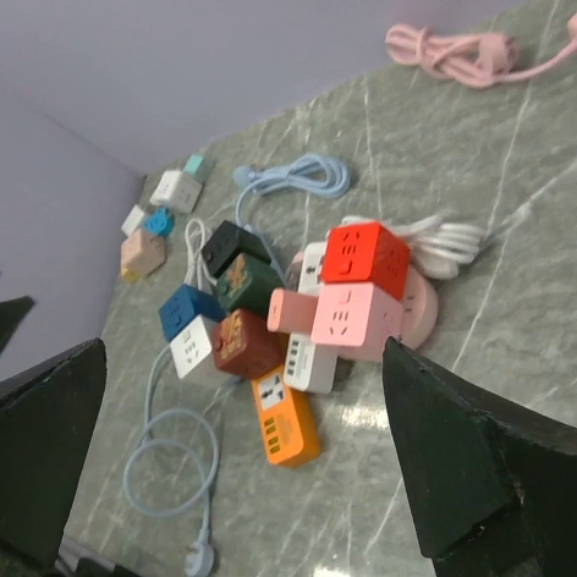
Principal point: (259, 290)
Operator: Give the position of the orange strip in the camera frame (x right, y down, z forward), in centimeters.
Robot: (2.9, 13.8, 51.3)
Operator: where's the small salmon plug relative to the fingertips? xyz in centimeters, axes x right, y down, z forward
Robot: (4.0, 0.0, 33.2)
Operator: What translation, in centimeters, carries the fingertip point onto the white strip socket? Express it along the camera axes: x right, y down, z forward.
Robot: (6.2, 5.4, 34.2)
